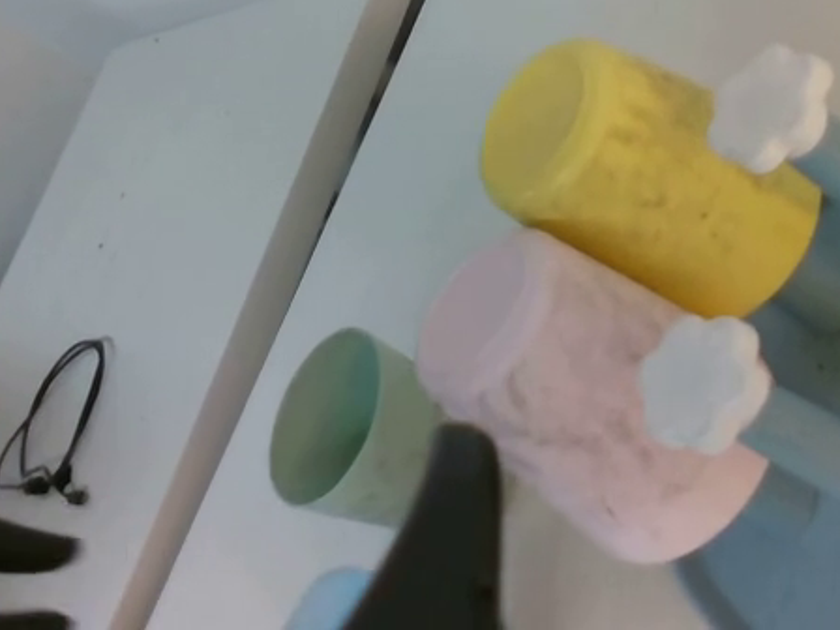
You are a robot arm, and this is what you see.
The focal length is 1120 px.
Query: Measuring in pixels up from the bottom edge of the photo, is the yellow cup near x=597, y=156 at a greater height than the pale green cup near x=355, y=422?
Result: Yes.
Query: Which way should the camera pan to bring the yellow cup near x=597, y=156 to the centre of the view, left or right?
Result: Right.
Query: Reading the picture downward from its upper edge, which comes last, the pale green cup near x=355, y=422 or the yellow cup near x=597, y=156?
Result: The pale green cup.
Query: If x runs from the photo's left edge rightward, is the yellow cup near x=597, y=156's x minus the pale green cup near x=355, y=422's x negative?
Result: No.
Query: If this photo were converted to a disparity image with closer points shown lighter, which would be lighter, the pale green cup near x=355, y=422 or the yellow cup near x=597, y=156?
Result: The yellow cup.
